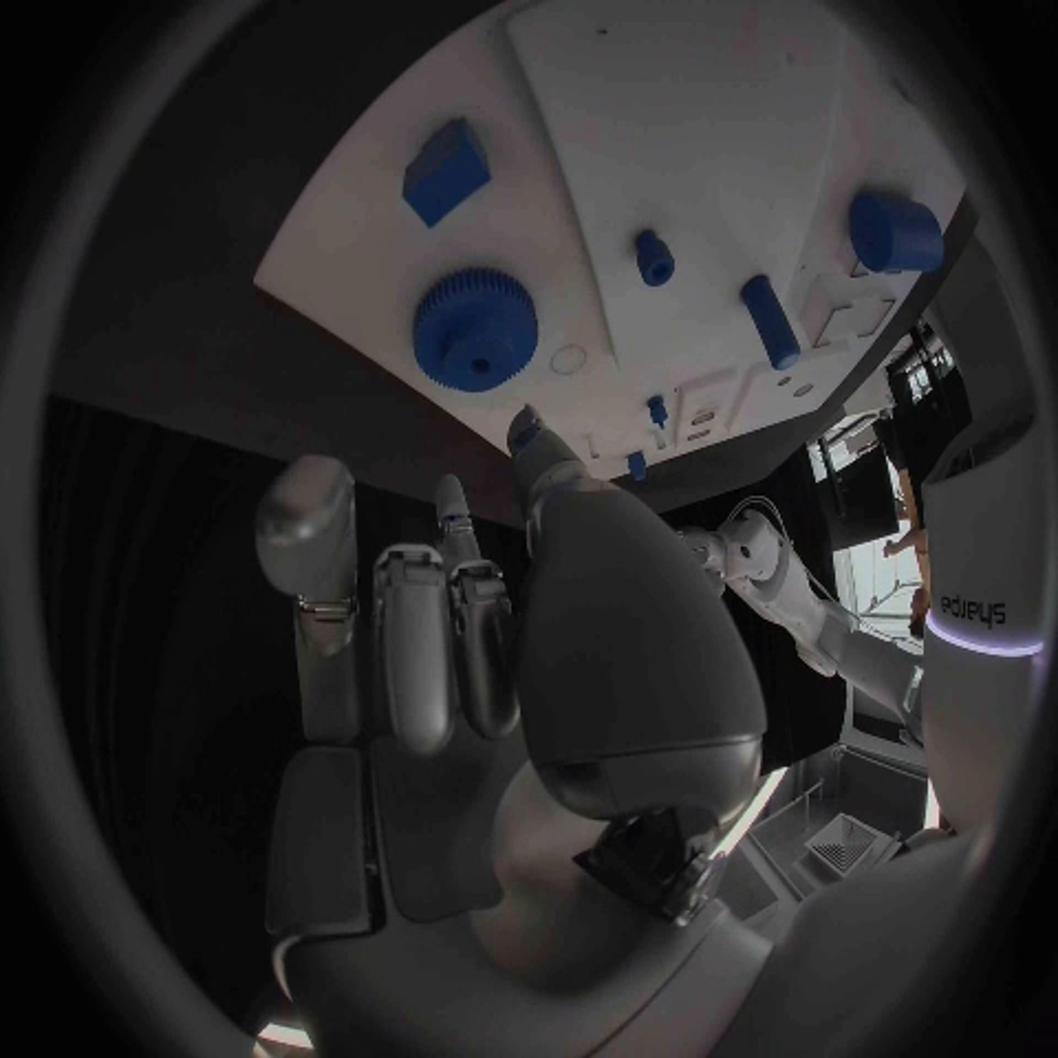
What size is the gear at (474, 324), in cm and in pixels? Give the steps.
Physical size ≈ 5.1 cm
Edges: (474, 267), (474, 391)
Size in the image = 391 − 267 = 124 px
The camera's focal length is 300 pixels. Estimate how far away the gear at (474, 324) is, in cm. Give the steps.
Distance from the camera = focal length × physical size / size in the image = 300 × 5.1 / 124 = 12.3 cm
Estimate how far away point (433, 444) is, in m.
0.241
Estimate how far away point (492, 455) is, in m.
0.275
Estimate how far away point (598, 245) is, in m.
0.090
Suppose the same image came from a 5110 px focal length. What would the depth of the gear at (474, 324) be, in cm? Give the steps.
Distance from the camera = focal length × physical size / size in the image = 5110 × 5.1 / 124 = 210.2 cm
